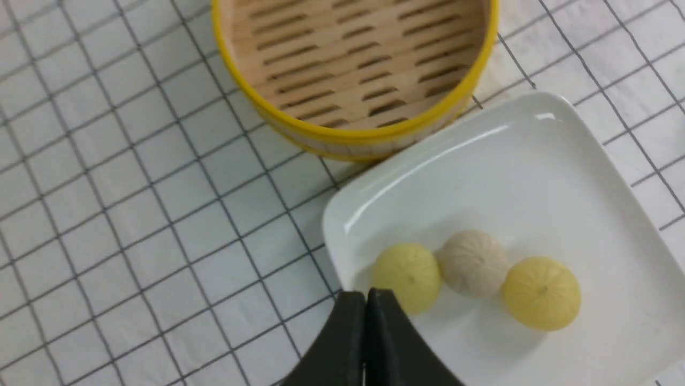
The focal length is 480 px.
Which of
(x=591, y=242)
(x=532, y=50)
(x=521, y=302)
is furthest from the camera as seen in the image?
(x=532, y=50)

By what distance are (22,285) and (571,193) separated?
47.7 centimetres

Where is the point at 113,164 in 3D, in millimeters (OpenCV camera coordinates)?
(-210, -31, 439)

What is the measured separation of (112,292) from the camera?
16.60 inches

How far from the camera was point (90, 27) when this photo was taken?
0.46m

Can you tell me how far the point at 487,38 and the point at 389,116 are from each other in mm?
93

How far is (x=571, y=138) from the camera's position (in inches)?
16.03

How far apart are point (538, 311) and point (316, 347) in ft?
0.98

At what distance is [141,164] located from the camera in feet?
1.43

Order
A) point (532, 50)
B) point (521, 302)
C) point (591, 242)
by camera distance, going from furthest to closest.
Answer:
1. point (532, 50)
2. point (591, 242)
3. point (521, 302)

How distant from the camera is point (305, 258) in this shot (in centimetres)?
41.3

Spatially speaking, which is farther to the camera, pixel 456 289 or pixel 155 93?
pixel 155 93

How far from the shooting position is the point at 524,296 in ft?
1.15

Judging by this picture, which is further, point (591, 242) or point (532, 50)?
point (532, 50)

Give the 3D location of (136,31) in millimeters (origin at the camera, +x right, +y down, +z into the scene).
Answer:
(-196, -157, 455)

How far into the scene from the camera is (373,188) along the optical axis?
0.40m

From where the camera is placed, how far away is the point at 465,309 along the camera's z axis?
0.39m

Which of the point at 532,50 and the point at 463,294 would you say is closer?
the point at 463,294

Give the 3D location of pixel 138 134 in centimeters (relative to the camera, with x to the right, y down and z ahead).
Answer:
(-18.8, -5.9, 44.1)

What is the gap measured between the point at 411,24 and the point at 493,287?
0.22m

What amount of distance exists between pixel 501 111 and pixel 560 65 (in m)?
0.08

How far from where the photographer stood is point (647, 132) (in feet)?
1.34

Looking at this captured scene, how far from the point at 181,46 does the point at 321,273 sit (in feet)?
0.81
